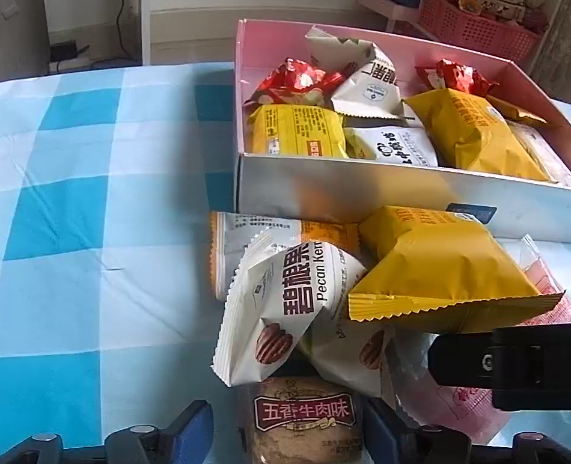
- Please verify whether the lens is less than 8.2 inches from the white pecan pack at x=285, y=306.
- Yes
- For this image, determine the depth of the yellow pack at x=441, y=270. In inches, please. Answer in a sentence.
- The estimated depth of the yellow pack at x=441, y=270 from the camera is 5.6 inches.
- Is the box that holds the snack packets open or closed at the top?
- Open
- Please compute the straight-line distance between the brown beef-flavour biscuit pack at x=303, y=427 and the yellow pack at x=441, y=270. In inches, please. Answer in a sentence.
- A string stretched from the brown beef-flavour biscuit pack at x=303, y=427 to the yellow pack at x=441, y=270 would measure 2.7 inches.
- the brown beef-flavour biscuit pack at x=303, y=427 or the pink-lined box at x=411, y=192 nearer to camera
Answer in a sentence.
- In the depth comparison of the brown beef-flavour biscuit pack at x=303, y=427 and the pink-lined box at x=411, y=192, the closer one is the brown beef-flavour biscuit pack.
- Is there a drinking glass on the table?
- No, there is not.
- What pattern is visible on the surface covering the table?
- Blue and white checks
